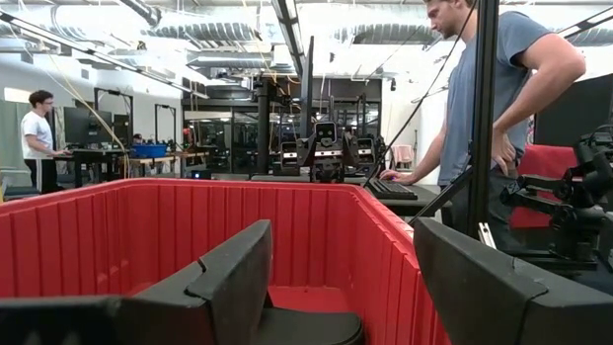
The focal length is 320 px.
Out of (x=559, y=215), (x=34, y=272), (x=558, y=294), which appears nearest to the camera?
(x=558, y=294)

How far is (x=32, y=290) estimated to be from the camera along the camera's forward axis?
38.7 centimetres

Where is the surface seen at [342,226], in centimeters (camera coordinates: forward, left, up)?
(59.7, -6.7, -10.2)

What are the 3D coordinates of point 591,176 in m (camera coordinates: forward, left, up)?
(0.622, -0.569, -0.008)

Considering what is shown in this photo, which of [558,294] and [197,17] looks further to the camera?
[197,17]

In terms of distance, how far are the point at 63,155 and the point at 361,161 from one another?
5.299 metres

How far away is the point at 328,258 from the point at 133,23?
20.950 ft

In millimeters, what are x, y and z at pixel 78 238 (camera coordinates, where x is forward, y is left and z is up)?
(467, 334, -97)

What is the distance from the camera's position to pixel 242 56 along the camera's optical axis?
21.155 ft

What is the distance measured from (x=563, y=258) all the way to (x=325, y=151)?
0.667m

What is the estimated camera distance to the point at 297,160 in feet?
2.026

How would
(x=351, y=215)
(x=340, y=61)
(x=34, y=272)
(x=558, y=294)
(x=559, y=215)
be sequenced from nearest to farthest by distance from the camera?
(x=558, y=294)
(x=34, y=272)
(x=351, y=215)
(x=559, y=215)
(x=340, y=61)

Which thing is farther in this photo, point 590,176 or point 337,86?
point 337,86

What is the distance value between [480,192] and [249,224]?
54.1 cm

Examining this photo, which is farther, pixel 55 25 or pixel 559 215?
pixel 55 25

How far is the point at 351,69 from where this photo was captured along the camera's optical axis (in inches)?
243.83

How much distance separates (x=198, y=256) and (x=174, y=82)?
676.2 cm

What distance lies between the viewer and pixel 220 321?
66 millimetres

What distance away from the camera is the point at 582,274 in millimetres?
775

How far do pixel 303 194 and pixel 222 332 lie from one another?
0.553 metres

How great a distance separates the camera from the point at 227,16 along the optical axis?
5.408m

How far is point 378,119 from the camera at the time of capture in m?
6.253

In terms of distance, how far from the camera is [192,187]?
0.622 meters
